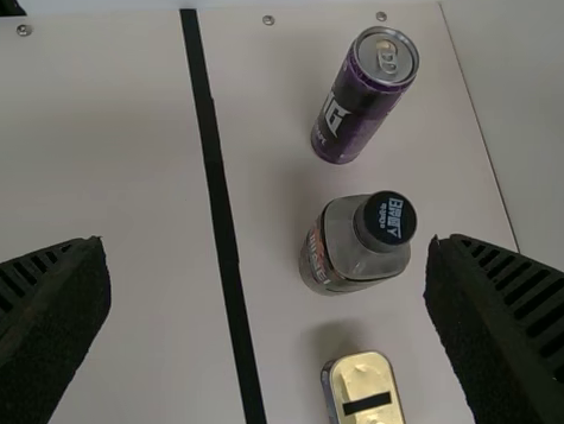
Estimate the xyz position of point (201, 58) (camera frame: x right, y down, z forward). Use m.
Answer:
(-0.087, -0.165, 0.510)

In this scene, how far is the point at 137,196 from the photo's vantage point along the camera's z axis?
0.453 meters

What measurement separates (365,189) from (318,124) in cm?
8.7

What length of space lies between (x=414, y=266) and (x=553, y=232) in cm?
14.0

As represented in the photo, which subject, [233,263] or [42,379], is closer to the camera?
[42,379]

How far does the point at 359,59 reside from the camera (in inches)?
14.19

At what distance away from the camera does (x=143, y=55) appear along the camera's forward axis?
19.69 inches

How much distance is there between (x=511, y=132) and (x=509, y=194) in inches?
2.66

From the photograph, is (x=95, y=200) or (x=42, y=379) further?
(x=95, y=200)

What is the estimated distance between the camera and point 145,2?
508 mm

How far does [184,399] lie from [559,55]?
460mm

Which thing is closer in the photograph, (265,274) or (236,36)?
(265,274)

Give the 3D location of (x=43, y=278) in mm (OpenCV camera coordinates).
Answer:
(-48, 13, 95)

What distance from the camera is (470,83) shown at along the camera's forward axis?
0.549 metres

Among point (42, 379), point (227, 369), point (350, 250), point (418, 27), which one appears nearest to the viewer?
point (42, 379)

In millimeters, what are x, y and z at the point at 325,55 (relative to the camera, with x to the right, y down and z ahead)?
(51, -180, 536)

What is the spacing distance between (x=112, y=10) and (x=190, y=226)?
0.840ft

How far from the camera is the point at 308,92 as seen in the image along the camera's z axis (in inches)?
20.38

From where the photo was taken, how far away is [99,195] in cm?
44.8

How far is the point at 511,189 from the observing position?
0.502 m

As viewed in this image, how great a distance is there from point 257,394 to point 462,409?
199 mm

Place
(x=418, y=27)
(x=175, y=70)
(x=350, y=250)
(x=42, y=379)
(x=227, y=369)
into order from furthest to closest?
(x=418, y=27)
(x=175, y=70)
(x=227, y=369)
(x=350, y=250)
(x=42, y=379)

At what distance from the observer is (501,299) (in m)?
0.086
